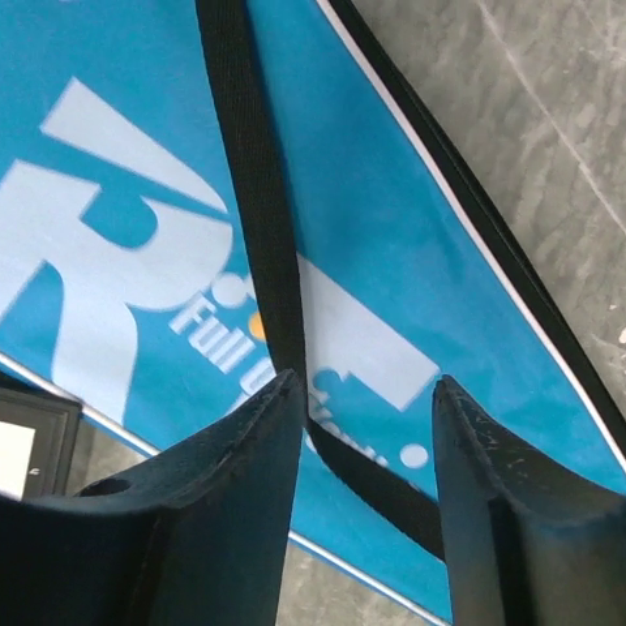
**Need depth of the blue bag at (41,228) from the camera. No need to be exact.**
0.21m.

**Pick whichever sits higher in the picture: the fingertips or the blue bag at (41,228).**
The blue bag at (41,228).

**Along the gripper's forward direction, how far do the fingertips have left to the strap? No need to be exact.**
0.02m.

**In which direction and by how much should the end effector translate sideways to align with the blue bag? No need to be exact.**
0.13m left.

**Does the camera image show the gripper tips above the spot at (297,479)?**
Yes.

